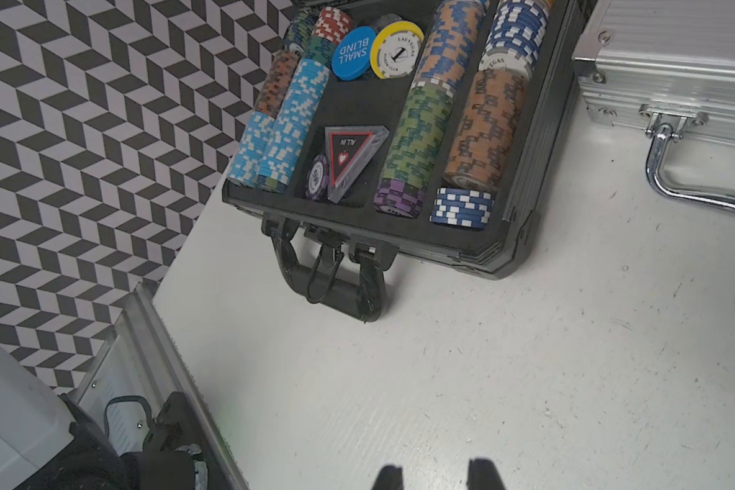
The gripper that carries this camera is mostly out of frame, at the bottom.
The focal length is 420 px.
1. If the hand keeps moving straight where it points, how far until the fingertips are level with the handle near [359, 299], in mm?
200 millimetres
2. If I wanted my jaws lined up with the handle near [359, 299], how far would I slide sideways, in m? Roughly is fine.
0.03 metres to the left
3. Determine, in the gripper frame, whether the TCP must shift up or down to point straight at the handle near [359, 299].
down
